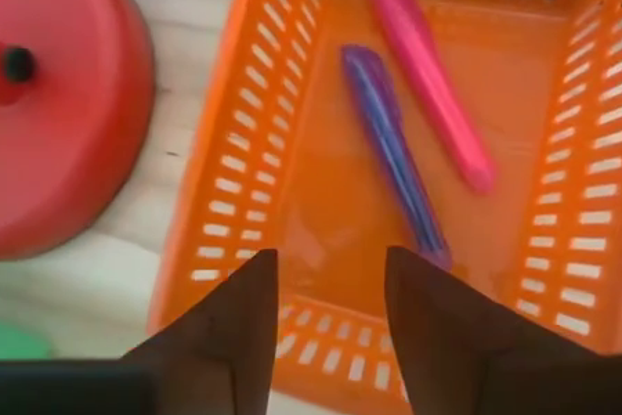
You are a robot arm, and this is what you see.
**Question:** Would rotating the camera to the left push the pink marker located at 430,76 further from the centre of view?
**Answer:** yes

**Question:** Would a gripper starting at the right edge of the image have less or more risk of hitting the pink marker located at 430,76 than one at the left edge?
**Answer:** more

